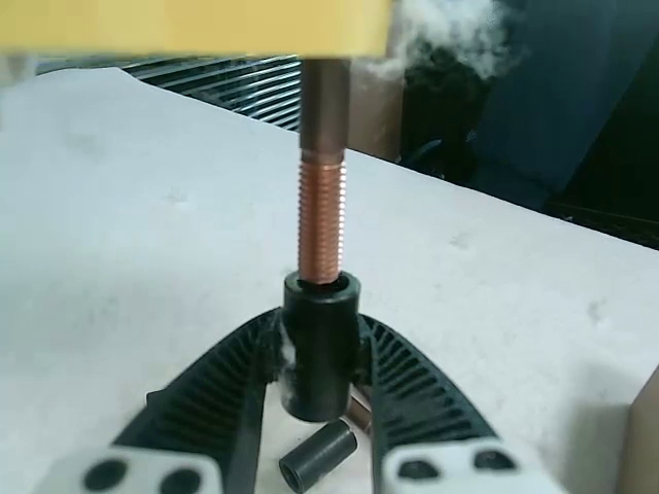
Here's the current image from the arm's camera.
The camera is separated from the sleeve at <320, 360> by 114 mm.
The camera sees the bolt at <321, 216> at a depth of 106 mm.
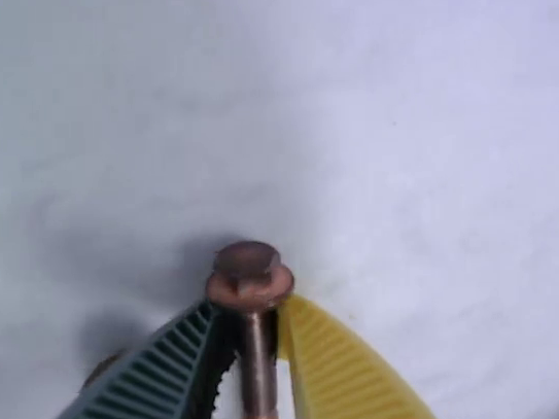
The camera is separated from the copper bolt at <248, 269> by 107 mm.
The camera sees pixel <206, 303> at a depth of 116 mm.
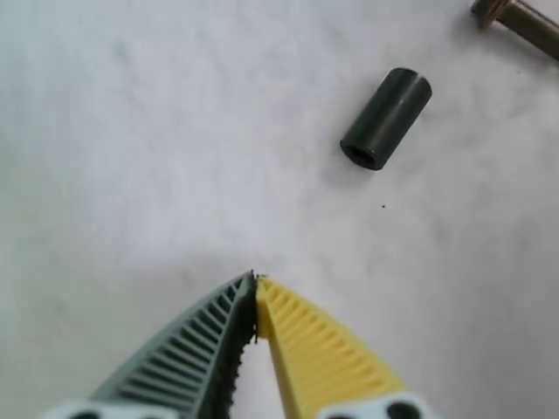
The camera is separated from the black sleeve at <386, 118> by 142 mm.
The camera sees pixel <463, 153> at a depth of 155 mm.
